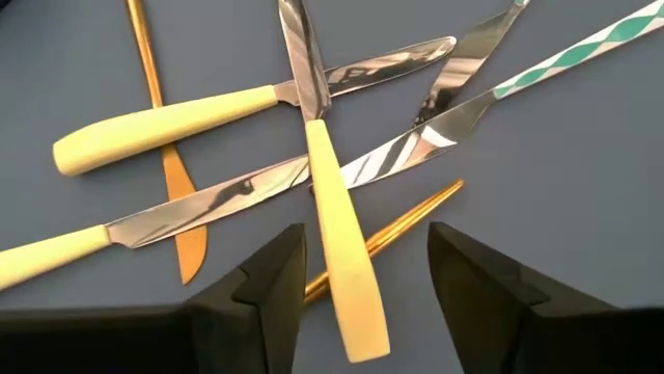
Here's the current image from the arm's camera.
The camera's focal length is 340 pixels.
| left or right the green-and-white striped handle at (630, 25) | right |
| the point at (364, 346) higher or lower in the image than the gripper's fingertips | lower |
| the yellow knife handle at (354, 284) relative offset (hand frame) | left: 1 mm; down: 29 mm; forward: 19 mm |
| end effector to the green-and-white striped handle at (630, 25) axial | 110 mm |
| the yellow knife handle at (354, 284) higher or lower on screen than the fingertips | lower |
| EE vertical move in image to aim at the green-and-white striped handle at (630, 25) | up |
